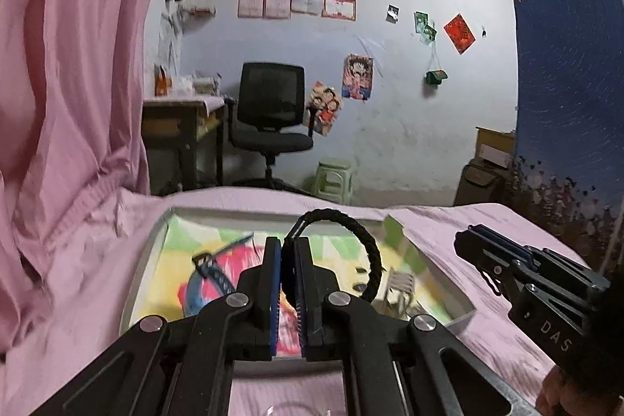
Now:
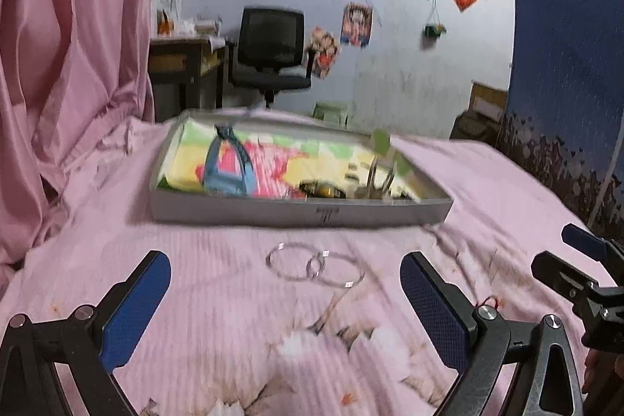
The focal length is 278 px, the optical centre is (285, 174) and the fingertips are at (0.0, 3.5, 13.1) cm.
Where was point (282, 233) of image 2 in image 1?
[278, 385]
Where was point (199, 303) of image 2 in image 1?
out of view
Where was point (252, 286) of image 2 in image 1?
out of view
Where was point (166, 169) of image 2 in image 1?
[143, 290]
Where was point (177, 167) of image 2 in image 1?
[156, 287]
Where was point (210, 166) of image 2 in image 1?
[193, 291]
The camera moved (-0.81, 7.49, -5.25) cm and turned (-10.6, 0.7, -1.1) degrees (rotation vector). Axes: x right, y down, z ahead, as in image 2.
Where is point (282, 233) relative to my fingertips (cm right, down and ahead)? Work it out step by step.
In image 1: (278, 385)
Lens distortion: too large to triangulate
Depth ≈ 24.4 cm
Right of the camera = (x − centre x) × depth ÷ focal length = (282 − 285) × 24.4 ÷ 278 = -0.3 cm
Down from the camera = (y − centre y) × depth ÷ focal length = (233 − 174) × 24.4 ÷ 278 = 5.2 cm
Offset = (right, down, depth) − fingertips = (-0.3, 5.2, 24.4) − (0.0, 3.5, 13.1) = (-0.3, 1.7, 11.3) cm
Would the fingertips close on that exact spot? no
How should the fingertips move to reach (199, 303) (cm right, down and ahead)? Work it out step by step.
In image 1: out of view, so can't triangulate
Depth ≈ 15.1 cm
Right of the camera ≈ -5.3 cm
Down from the camera ≈ 7.9 cm
Offset = (right, down, depth) − fingertips = (-5.3, 7.9, 15.1) − (0.0, 3.5, 13.1) = (-5.3, 4.4, 2.0) cm
Would the fingertips close on that exact spot? no
